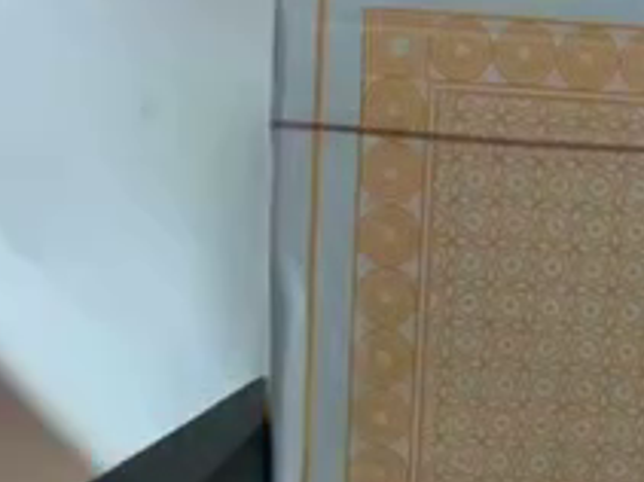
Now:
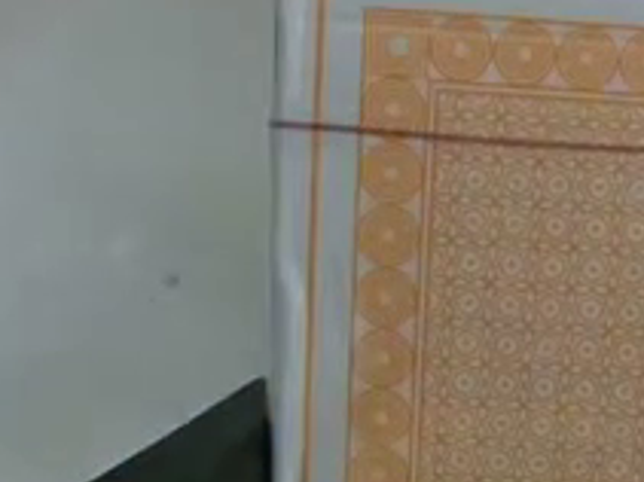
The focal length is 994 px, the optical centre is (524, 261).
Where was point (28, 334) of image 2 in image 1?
[35, 115]
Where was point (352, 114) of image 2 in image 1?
moved
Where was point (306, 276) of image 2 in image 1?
moved
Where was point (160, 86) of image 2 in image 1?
out of view
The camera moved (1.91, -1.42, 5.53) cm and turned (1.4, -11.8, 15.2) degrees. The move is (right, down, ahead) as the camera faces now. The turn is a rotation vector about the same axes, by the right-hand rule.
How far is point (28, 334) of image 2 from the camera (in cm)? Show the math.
In image 1: (35, 115)
Lens distortion: small
Without the rotation = (35, 115) rotated by (-1.4, 11.8, -15.2) degrees = (252, 247)
Parallax in x = 252 − 28 = 224 px
Pixels from centre = 252 − 524 = -272 px
Depth = (focal length × move right − pixels from centre × move ahead) ÷ parallax = (994 × 1.91 − (-272) × 5.53) ÷ 224 = (1898.54 − (-1504.16)) ÷ 224 = 3402.7 ÷ 224 = 15.2 cm
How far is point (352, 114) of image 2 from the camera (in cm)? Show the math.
In image 1: it moved, so can't triangulate
Depth ≈ 8.7 cm
